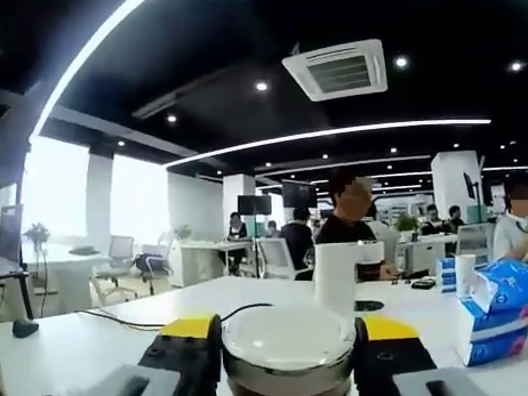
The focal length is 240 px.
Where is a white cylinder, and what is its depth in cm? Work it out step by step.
Pixel: (338, 274)
Opposite edges: (314, 273), (356, 280)
Span in the image = √((356 − 314)² + (280 − 273)²) = 43 px
True span ≈ 12.4 cm
Distance = focal length × true span / span in the image = 240 × 12.4 / 43 = 69.2 cm
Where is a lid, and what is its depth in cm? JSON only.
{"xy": [287, 342], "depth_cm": 8.3}
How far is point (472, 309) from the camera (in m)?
0.29
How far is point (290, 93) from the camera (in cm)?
320.7
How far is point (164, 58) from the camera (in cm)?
223.2
